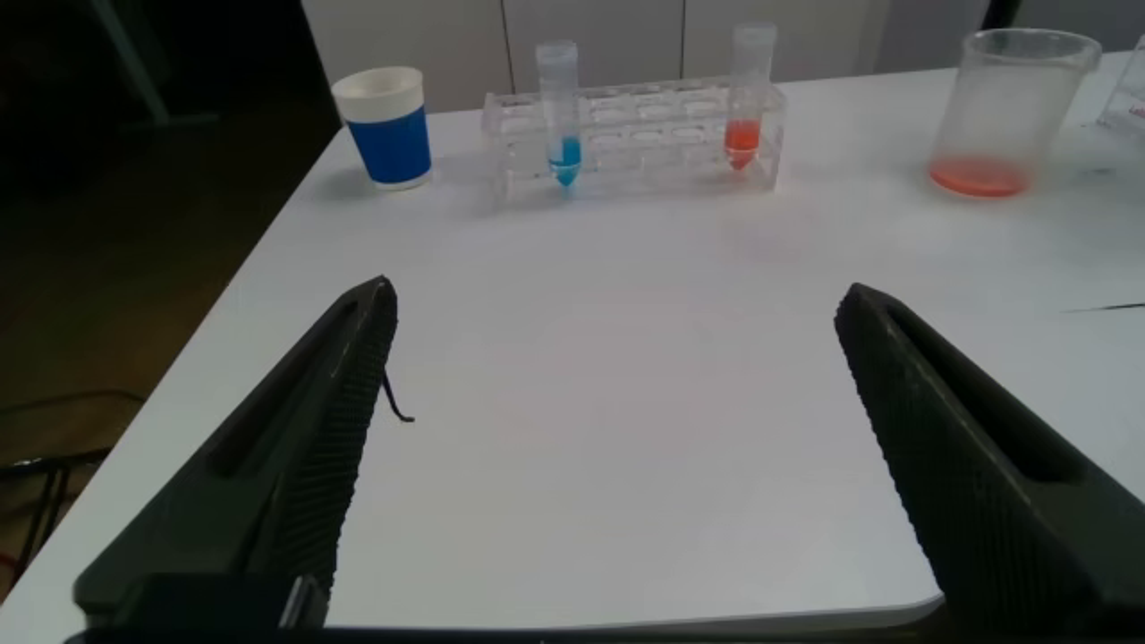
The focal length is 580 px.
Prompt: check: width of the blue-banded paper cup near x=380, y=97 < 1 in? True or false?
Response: False

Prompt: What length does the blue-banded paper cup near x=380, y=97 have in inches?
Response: Approximately 4.2 in.

